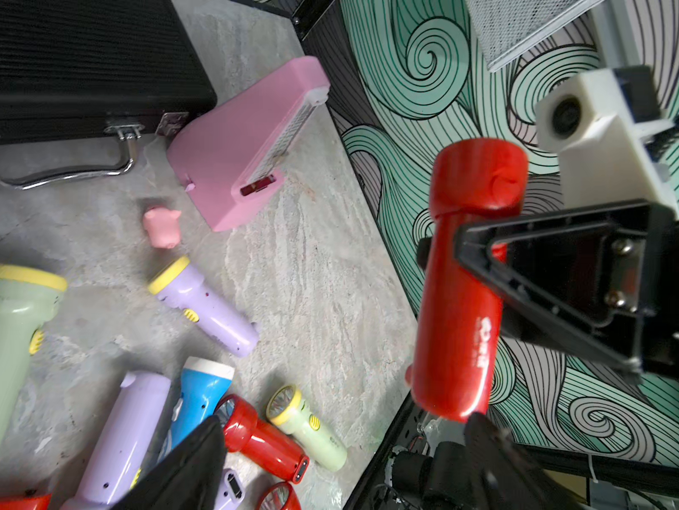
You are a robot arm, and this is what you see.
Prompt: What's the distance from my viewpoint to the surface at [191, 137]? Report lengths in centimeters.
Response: Roughly 31.0 centimeters from the viewpoint.

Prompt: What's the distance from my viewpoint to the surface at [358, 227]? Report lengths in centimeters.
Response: Roughly 56.4 centimeters from the viewpoint.

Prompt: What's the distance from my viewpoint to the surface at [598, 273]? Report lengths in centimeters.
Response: Roughly 12.6 centimeters from the viewpoint.

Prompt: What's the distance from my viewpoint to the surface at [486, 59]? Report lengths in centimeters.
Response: Roughly 39.2 centimeters from the viewpoint.

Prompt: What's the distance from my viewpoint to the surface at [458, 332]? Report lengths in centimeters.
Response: Roughly 12.4 centimeters from the viewpoint.

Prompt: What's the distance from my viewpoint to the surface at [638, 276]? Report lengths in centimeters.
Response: Roughly 11.2 centimeters from the viewpoint.

